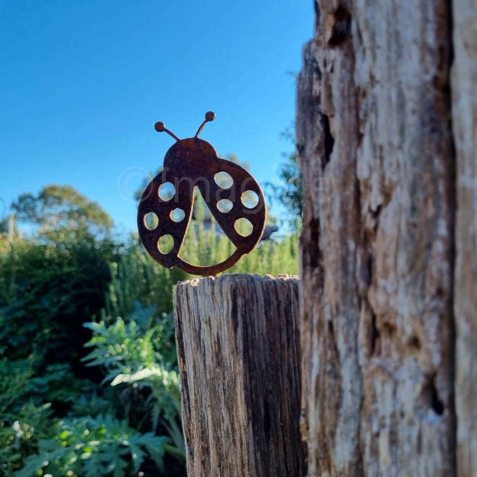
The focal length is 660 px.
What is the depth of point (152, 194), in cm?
52.5
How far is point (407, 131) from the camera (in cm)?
35.8
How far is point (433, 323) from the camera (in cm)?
35.4
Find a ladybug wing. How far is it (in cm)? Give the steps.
Location: (237, 203)
Endpoints: (216, 159), (253, 247)
Span in pixels = √((253 - 216)² + (247 - 159)²) = 95 px
Actual span ≈ 7.7 cm
Distance from the camera = focal length · actual span / span in pixels = 660 · 7.7 / 95 = 53.5 cm
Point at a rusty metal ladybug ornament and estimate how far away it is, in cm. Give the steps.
Location: (201, 175)
Endpoints: (206, 114), (207, 274)
Span in pixels = √((207 - 206)² + (274 - 114)²) = 160 px
Actual span ≈ 13.0 cm
Distance from the camera = focal length · actual span / span in pixels = 660 · 13.0 / 160 = 53.6 cm
